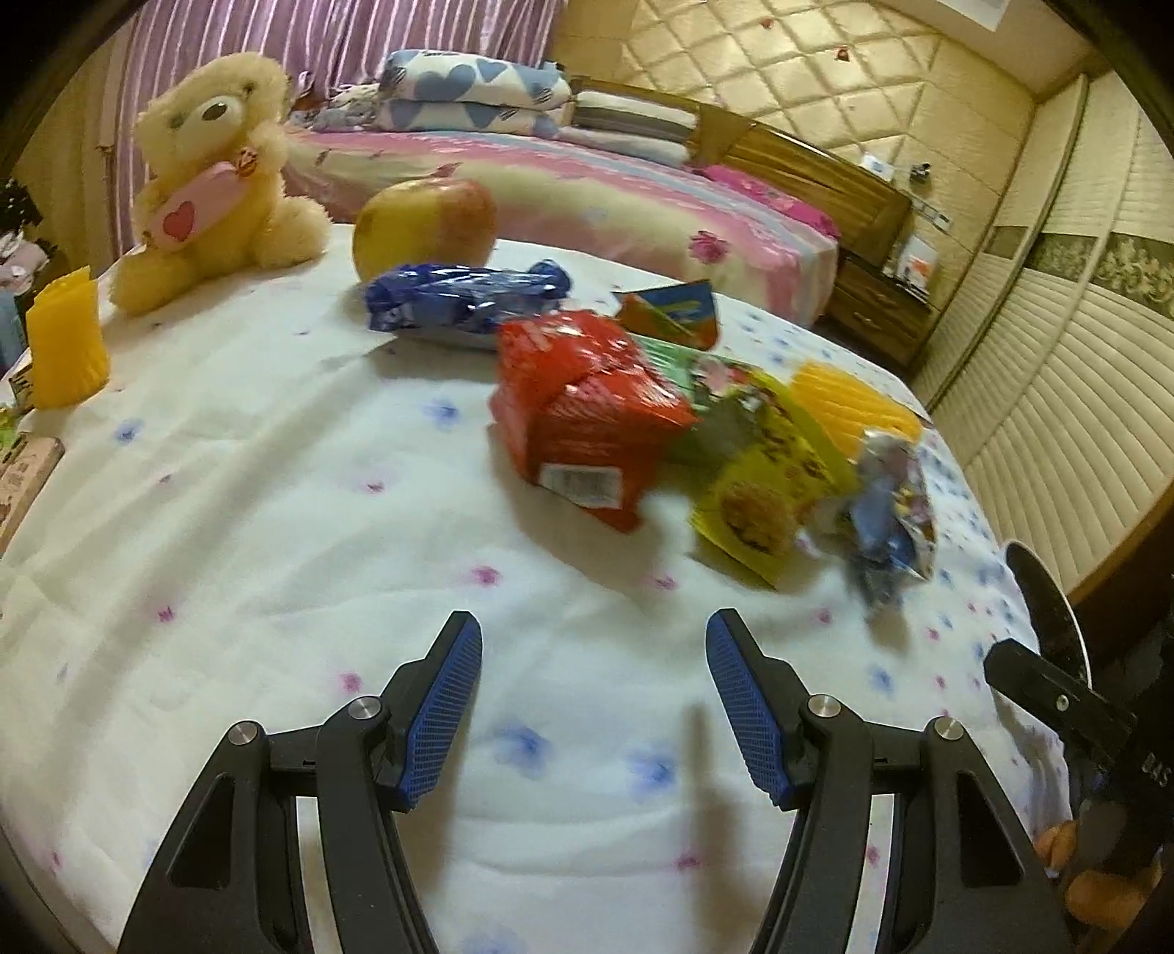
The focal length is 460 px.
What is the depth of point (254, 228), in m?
0.233
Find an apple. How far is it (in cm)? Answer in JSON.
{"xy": [426, 221], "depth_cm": 20.4}
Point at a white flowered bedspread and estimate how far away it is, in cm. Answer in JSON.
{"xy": [257, 514], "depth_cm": 13.1}
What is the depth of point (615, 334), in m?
0.159
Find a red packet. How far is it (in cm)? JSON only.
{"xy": [588, 412], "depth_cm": 14.4}
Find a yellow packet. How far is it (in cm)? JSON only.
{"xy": [764, 485], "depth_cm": 15.6}
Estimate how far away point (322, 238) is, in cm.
26.8
